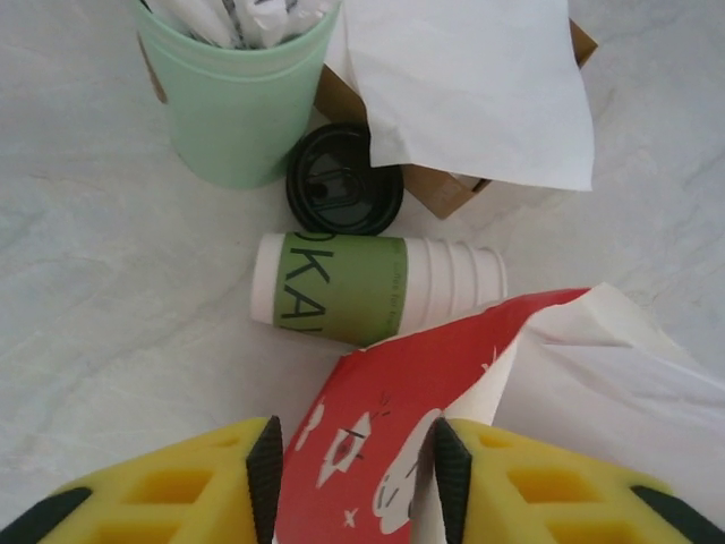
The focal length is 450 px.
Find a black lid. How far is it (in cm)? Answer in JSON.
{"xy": [338, 195], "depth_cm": 34.4}
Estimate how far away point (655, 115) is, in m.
0.470
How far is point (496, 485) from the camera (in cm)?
6.5
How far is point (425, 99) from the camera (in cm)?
34.5
